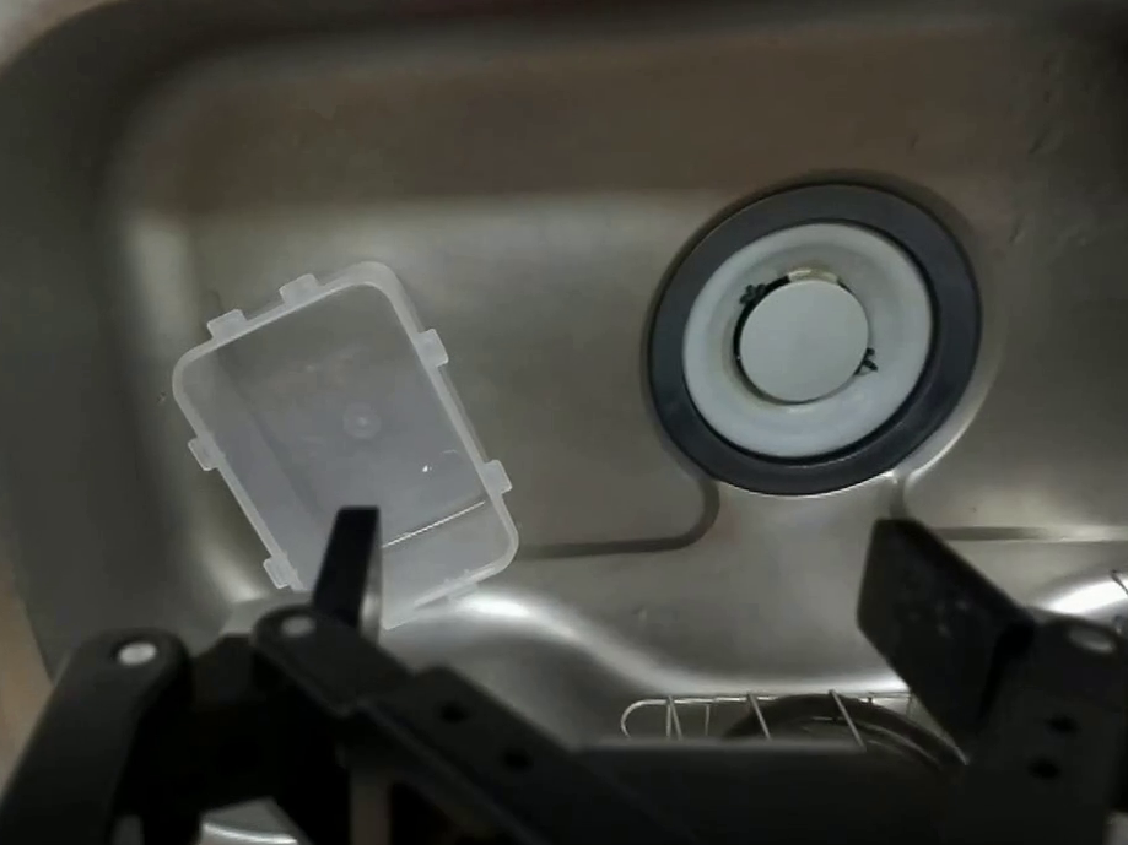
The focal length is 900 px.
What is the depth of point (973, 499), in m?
0.554
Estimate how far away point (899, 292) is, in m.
0.527
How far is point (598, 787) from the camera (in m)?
0.079
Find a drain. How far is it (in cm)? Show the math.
Pixel: (816, 310)
Edges: (649, 339), (977, 339)
Size in pixels = 977 - 649 = 328 px
True size ~ 19.1 cm
Depth = focal length * true size / size in pixels = 900 * 19.1 / 328 = 52.4 cm
